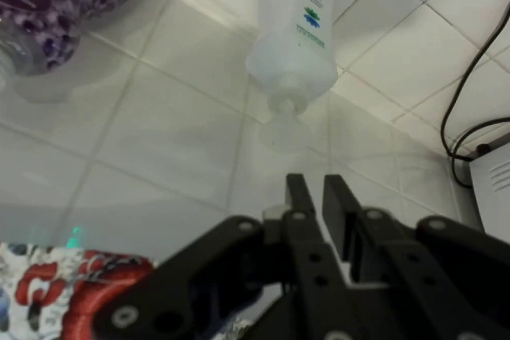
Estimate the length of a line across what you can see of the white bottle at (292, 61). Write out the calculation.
Actual span ≈ 6.9 cm
Edges: (246, 64), (334, 60)
Span in the image = √((334 - 246)² + (64 - 60)²) = 88 px
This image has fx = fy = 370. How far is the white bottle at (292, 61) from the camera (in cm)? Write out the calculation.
Distance = focal length × actual span / span in the image = 370 × 6.9 / 88 = 29.0 cm
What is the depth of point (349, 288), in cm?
9.2
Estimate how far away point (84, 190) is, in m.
0.260
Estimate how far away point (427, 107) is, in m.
0.488
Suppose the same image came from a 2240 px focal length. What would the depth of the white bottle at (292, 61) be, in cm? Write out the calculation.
Distance = focal length × actual span / span in the image = 2240 × 6.9 / 88 = 175.6 cm
